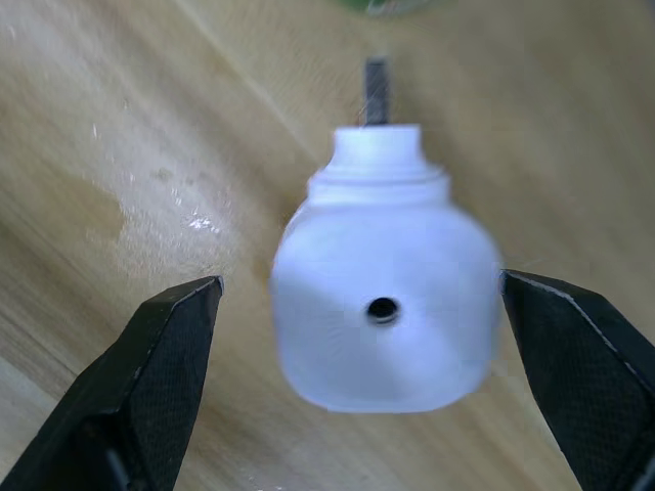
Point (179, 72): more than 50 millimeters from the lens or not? yes
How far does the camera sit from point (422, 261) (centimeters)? approx. 8.8 centimeters
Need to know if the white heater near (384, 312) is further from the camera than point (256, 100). no
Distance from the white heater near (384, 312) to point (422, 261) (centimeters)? approx. 1.7 centimeters
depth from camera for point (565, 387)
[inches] approx. 3.0 inches
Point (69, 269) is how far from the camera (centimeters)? approx. 13.8 centimeters
